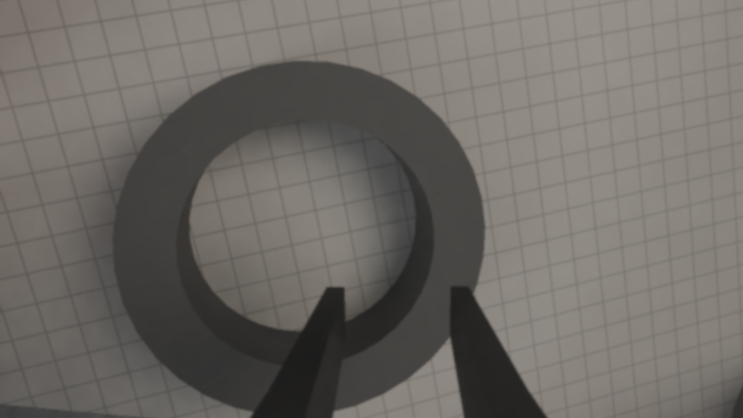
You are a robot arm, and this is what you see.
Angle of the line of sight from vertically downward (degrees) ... 17 degrees
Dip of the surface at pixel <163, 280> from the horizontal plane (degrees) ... 0 degrees
